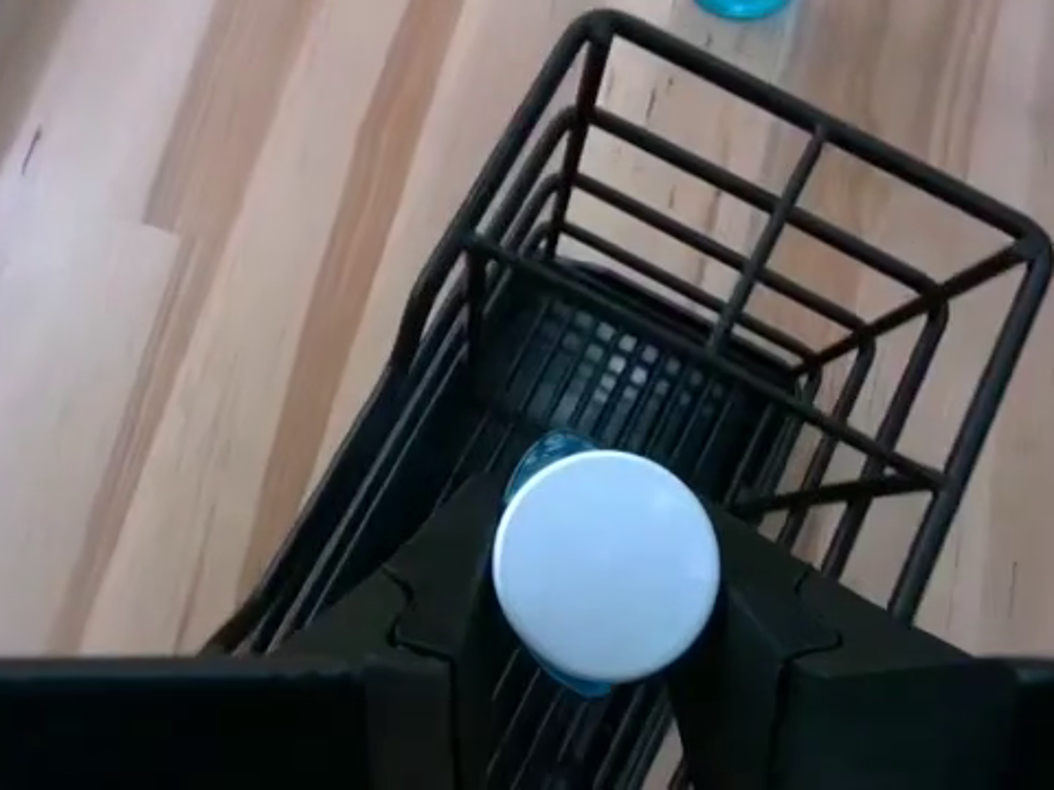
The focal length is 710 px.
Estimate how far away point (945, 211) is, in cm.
19.6
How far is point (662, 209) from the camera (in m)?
0.195
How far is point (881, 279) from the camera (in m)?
0.192
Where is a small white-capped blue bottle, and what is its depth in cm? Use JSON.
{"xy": [604, 567], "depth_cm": 7.1}
